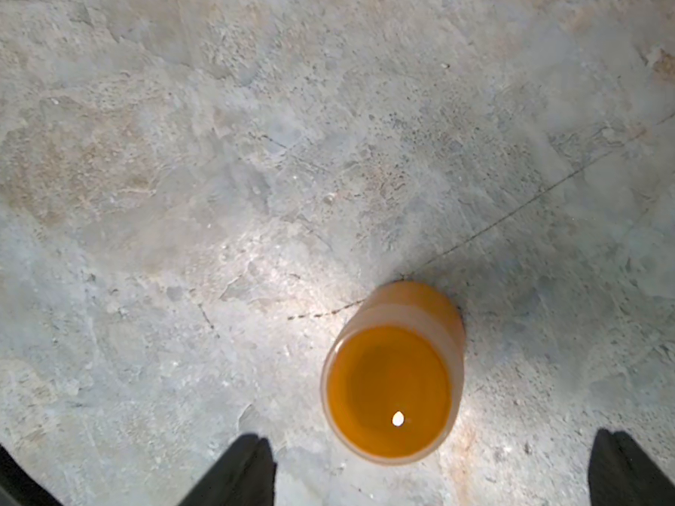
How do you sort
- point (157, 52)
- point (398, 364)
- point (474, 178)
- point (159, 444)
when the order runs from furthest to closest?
1. point (159, 444)
2. point (157, 52)
3. point (474, 178)
4. point (398, 364)

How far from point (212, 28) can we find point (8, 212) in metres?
0.089

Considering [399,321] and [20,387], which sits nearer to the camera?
[399,321]

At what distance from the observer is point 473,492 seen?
0.158 metres

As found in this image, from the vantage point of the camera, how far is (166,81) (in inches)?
6.42

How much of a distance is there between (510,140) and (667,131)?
43mm

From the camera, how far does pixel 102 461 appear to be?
191 mm

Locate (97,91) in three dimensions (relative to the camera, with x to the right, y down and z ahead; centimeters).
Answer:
(-7.4, -4.9, 17.0)

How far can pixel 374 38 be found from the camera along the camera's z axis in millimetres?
143

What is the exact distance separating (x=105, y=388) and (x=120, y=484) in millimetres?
30

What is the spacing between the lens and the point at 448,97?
0.140 meters

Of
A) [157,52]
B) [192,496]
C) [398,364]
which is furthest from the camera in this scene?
[157,52]

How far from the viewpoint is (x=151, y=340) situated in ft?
0.587

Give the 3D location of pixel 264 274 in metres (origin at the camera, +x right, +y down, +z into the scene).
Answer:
(-0.020, 0.005, 0.165)

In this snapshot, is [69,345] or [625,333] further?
[69,345]

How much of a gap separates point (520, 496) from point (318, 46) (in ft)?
0.454

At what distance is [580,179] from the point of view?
0.134 metres

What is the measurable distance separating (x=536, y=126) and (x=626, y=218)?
1.38 inches

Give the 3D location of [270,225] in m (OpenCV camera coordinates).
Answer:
(-0.019, -0.009, 0.162)

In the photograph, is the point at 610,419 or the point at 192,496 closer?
the point at 192,496

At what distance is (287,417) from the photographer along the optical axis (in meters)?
0.170

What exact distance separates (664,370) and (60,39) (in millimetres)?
206

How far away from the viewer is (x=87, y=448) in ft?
0.629
